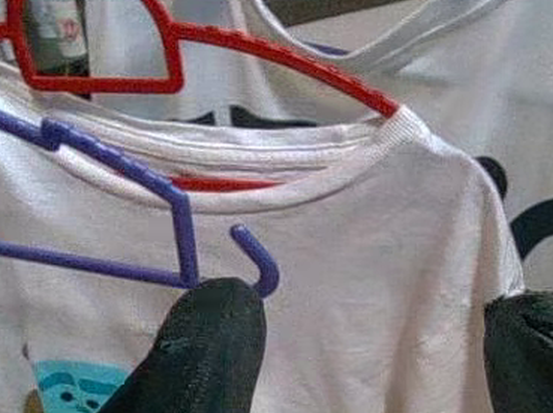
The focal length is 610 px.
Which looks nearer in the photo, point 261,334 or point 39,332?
point 261,334

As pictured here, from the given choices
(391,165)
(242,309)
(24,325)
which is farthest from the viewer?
(24,325)

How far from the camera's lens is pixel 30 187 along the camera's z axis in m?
0.31

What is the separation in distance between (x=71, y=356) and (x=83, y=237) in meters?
0.10

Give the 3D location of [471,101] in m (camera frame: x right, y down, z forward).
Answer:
(0.106, -0.057, 0.329)

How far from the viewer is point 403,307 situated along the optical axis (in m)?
0.30

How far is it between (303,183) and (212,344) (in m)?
0.20

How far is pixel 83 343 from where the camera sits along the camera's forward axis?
36.8 centimetres

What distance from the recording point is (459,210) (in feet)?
0.88

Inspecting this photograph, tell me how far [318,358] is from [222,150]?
0.441 feet

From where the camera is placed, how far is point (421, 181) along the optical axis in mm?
265

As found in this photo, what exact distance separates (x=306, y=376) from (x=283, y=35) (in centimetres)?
18.9

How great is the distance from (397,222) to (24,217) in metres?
0.19

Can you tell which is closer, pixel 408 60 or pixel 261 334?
pixel 261 334

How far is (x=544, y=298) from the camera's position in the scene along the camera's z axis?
0.09 metres

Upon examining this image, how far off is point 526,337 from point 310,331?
0.836ft

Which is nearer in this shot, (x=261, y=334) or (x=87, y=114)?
(x=261, y=334)

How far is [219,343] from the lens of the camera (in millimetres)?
79

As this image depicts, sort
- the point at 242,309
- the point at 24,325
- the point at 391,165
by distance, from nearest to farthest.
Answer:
1. the point at 242,309
2. the point at 391,165
3. the point at 24,325

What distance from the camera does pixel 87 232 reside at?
32.0 cm

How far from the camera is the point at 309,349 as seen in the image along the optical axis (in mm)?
338

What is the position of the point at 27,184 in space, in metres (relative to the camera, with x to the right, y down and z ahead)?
(-0.122, -0.010, 0.312)

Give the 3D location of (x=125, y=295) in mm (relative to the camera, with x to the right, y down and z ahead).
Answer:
(-84, 50, 343)
